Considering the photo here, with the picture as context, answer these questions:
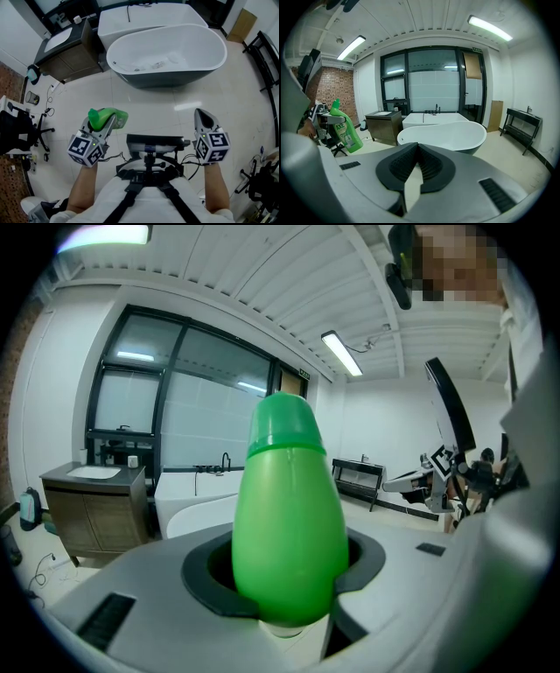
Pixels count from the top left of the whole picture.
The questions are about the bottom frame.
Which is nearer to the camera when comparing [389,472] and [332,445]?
[389,472]

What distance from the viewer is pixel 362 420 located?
100.94 inches

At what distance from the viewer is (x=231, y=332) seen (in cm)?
151.5

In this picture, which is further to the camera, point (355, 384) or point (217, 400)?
point (355, 384)

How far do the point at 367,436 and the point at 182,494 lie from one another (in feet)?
10.281

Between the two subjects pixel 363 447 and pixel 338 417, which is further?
pixel 338 417

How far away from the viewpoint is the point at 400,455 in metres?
2.004

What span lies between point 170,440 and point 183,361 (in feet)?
3.338

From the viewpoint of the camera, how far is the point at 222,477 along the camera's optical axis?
162.4 centimetres

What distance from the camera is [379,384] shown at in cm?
227.0

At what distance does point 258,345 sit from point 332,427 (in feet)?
7.384

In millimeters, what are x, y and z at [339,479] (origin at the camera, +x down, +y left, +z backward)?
(737, -1339, -2848)

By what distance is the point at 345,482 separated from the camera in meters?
2.580

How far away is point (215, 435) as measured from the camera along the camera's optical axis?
1.691 m

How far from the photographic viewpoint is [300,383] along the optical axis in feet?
8.670

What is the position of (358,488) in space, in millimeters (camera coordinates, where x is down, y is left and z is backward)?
(811, -1489, -2296)

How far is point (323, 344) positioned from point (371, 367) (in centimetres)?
117.4

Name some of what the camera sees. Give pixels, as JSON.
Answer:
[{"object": "green cleaner bottle", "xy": [289, 523]}]
